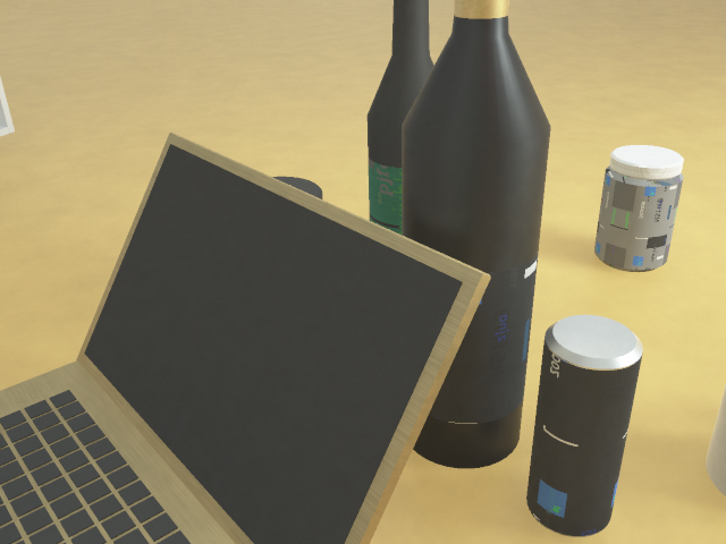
Measured from the camera, the can at pixel [582, 423] is 39 cm away.
The distance between the lens and the jar at pixel [639, 207] is 70 cm.
Of the point at [621, 265] and the bottle at pixel [479, 223], the one nearer the lens is the bottle at pixel [479, 223].
From the lens, the point at [148, 423] is about 51 cm away.
The point at [8, 47] lies at roughly 207 cm from the camera.
